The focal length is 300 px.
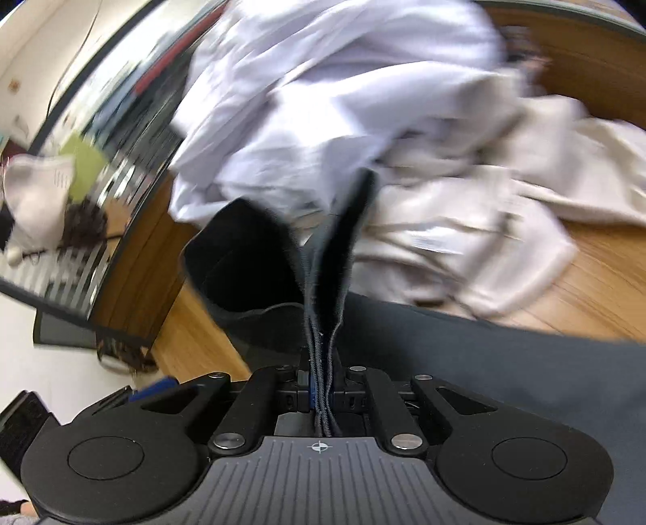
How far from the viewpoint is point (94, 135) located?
0.303 meters

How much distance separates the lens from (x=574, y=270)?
0.591 feet

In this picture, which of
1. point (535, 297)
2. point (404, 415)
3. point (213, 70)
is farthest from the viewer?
point (213, 70)

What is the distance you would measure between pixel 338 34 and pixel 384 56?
5.5 centimetres

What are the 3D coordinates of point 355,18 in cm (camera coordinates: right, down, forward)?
(3.4, -23.3, 19.7)

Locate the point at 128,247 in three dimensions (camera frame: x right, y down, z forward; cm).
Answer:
(-29.1, -4.7, 40.0)

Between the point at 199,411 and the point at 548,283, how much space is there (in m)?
0.247

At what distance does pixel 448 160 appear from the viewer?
0.721 ft

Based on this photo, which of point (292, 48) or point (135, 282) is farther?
point (135, 282)

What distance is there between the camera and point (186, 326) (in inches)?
17.11

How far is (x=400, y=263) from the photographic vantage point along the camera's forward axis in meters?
0.231

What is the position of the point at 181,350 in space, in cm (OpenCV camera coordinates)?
(-20.5, 10.9, 41.8)

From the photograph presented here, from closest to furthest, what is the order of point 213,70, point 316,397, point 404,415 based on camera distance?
point 404,415 < point 316,397 < point 213,70

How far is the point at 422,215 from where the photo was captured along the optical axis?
217mm

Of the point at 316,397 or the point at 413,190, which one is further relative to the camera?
the point at 413,190

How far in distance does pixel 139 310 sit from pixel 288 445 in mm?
490

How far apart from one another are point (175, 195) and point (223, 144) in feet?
0.363

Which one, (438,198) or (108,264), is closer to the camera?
(438,198)

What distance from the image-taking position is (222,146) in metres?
0.293

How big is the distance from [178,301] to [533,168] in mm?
519

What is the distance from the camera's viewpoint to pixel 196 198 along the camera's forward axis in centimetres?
33.1

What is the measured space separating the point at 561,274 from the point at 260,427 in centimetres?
24.6

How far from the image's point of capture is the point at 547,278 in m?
0.190
